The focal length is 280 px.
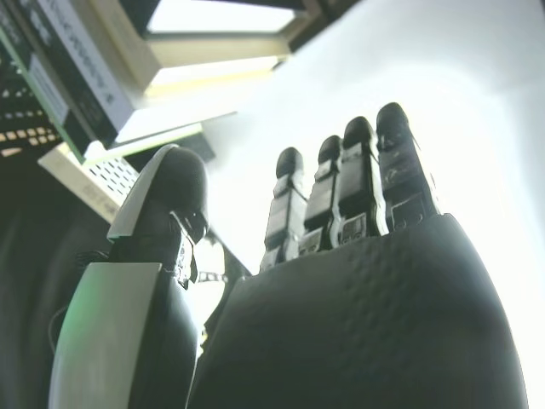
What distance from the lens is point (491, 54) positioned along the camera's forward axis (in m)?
0.33

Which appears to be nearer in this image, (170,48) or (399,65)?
(170,48)

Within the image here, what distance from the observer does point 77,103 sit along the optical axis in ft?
0.76

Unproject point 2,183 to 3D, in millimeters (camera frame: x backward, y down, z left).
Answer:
(-724, -89, 766)

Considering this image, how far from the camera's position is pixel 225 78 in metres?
0.26

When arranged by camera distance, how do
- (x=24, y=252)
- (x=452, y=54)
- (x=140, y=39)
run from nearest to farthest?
(x=140, y=39) < (x=452, y=54) < (x=24, y=252)

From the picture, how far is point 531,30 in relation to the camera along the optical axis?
304 millimetres

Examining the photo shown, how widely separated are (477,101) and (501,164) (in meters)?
0.10

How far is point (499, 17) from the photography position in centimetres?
31.2

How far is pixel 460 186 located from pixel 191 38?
411 millimetres

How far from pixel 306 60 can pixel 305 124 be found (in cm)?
10.2

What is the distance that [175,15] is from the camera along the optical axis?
0.573ft

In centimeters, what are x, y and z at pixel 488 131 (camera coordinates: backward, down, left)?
(-37.6, -11.5, -26.6)

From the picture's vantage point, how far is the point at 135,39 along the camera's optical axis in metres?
0.18

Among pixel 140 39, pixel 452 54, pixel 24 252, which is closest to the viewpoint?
pixel 140 39

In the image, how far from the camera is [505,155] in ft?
1.25

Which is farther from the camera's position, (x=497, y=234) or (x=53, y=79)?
(x=497, y=234)

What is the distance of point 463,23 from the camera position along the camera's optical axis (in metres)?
0.33

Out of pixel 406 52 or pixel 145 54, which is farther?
pixel 406 52

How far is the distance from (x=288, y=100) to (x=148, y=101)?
334 millimetres

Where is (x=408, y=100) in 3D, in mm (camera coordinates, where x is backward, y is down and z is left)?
(-406, -169, -170)

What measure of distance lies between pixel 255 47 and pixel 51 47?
164 mm

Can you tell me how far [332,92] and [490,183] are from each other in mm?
275
